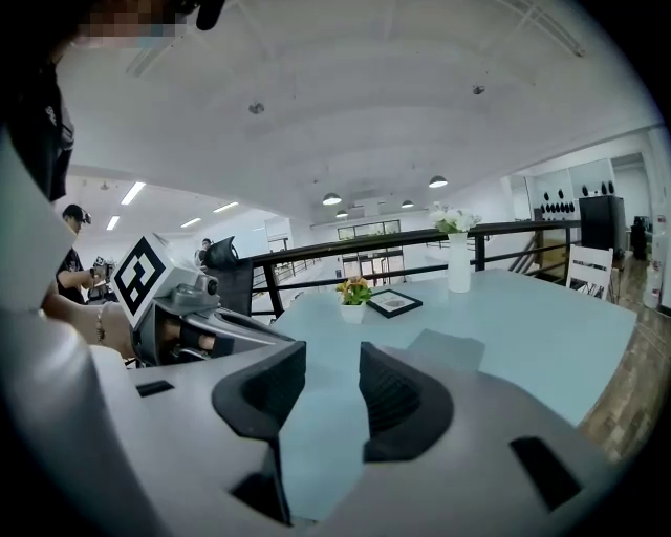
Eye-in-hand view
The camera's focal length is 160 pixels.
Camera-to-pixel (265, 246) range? 18.0 ft.
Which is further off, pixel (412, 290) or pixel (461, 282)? Pixel (412, 290).
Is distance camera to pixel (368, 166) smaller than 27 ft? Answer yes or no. Yes.
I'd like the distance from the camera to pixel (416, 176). 14.9 ft.
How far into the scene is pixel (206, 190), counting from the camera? 6.6 ft.
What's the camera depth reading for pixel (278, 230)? 18.0 ft.
